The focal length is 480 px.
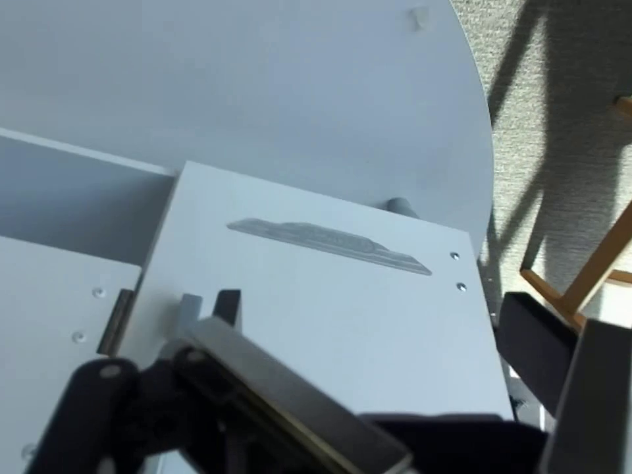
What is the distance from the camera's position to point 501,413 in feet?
1.048

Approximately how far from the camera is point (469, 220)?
0.500 m

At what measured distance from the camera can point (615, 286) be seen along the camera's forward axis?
1.464 metres

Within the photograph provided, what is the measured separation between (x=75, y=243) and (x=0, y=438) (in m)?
0.252

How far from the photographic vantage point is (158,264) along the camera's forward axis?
0.309 meters

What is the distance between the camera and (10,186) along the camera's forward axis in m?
0.400

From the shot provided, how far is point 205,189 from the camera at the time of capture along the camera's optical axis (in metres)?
0.367

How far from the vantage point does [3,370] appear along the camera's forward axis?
0.800ft

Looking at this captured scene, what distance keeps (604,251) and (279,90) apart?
1.191 meters

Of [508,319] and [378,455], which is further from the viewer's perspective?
[508,319]

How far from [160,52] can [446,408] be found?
1.109 feet

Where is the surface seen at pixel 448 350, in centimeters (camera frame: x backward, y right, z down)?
(-33.8, 9.0, 7.8)

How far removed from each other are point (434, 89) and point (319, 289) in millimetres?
192

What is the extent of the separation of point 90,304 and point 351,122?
0.855ft

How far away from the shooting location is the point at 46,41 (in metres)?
0.379

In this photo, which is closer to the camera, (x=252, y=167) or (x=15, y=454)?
(x=15, y=454)

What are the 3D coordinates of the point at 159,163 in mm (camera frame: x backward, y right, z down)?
(-458, -151, -71)

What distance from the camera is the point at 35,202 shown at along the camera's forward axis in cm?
41.1

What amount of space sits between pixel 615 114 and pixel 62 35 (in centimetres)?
119.9

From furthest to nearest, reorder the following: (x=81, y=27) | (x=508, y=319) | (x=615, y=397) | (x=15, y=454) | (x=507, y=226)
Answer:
(x=507, y=226)
(x=81, y=27)
(x=15, y=454)
(x=508, y=319)
(x=615, y=397)

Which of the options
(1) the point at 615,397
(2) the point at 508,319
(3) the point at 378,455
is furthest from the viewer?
(2) the point at 508,319

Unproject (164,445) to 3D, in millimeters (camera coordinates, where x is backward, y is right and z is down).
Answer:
(-106, -34, 47)
